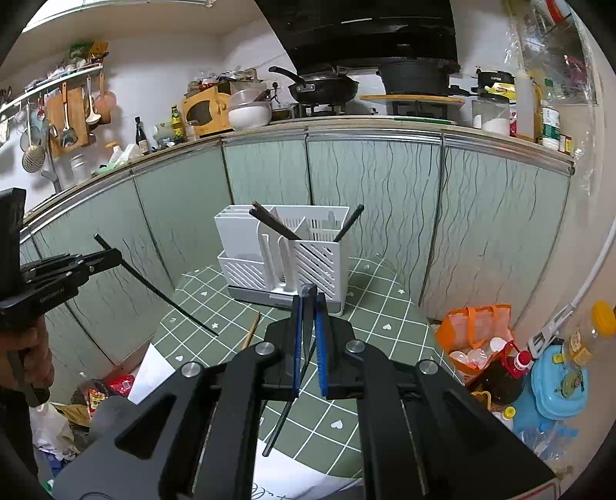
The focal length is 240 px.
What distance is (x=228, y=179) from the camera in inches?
41.64

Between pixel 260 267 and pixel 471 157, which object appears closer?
pixel 260 267

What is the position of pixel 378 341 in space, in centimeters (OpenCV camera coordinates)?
(12.4, 16.2, 36.7)

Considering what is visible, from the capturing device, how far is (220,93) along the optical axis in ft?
3.412

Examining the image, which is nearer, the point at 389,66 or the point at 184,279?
the point at 184,279

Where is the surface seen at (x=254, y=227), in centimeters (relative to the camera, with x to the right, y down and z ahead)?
(-8.7, -3.2, 39.5)

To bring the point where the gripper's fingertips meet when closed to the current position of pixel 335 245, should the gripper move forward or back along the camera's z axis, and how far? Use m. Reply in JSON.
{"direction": "forward", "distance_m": 0.214}

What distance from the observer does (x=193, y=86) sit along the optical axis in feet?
3.566

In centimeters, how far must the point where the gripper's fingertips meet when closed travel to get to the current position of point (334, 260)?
23.4

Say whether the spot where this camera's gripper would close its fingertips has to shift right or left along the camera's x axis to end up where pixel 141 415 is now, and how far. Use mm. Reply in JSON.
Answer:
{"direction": "left", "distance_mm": 49}

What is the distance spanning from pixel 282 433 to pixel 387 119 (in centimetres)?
80.0

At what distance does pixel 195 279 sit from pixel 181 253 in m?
0.450

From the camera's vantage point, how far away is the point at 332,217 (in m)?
0.409

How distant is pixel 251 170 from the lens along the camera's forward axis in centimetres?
95.5

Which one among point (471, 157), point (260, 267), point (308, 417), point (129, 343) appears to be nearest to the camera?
point (308, 417)

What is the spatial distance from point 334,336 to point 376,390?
0.033 metres

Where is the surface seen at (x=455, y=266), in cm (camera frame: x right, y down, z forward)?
(49.0, 6.8, 66.3)

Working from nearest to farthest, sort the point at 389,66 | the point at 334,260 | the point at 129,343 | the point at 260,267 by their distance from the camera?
1. the point at 334,260
2. the point at 260,267
3. the point at 389,66
4. the point at 129,343

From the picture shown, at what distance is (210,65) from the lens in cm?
124.6

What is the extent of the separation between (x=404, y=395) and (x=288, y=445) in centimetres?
27.3

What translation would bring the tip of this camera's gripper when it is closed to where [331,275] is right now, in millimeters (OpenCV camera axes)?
(41, 12, 248)

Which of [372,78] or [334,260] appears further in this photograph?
[372,78]

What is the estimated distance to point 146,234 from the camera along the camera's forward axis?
764 mm

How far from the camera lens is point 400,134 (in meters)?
0.587

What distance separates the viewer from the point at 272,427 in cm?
25.3

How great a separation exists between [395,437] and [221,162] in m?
1.133

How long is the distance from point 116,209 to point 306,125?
0.734 m
